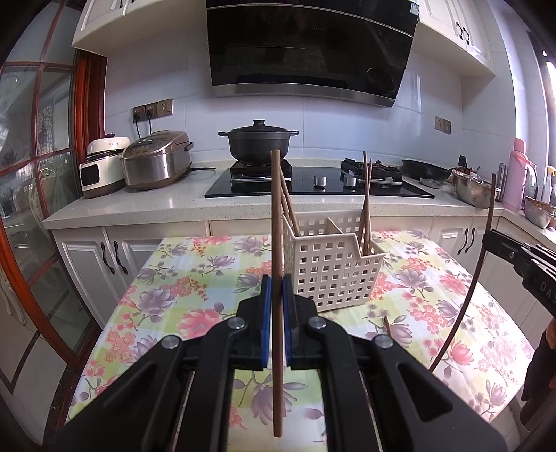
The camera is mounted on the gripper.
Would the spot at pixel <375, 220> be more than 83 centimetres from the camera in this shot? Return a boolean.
false
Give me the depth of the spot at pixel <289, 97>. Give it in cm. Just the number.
92.8
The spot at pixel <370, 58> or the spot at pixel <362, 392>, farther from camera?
spot at pixel <370, 58>
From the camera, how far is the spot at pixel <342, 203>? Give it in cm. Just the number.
54.5
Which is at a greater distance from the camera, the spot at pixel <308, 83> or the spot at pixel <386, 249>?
spot at pixel <308, 83>
